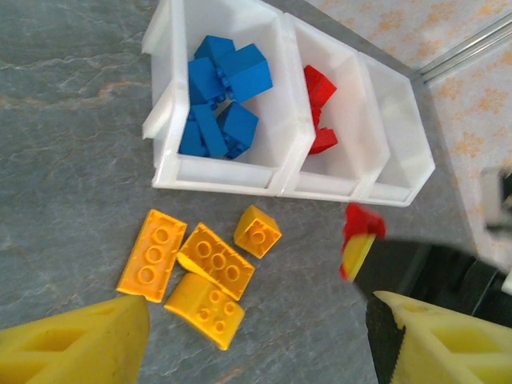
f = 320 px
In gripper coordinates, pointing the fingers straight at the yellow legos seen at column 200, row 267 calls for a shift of 4 centimeters to the left and 9 centimeters down.
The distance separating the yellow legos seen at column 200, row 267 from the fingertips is 17 centimeters.
